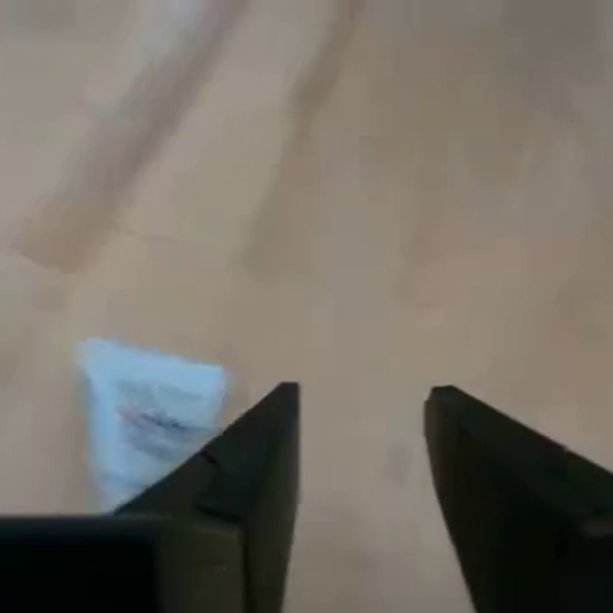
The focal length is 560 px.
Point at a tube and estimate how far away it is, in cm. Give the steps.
Position in the image: (148, 414)
Edge pixels: (88, 425), (223, 407)
Size in pixels = sqrt((223 - 88)**2 + (425 - 407)**2) = 136 px
Real size ~ 3.8 cm
Distance = focal length * real size / size in pixels = 560 * 3.8 / 136 = 15.6 cm
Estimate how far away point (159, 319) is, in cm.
17.8
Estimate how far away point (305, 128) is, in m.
0.218
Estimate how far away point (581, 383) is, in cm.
18.5
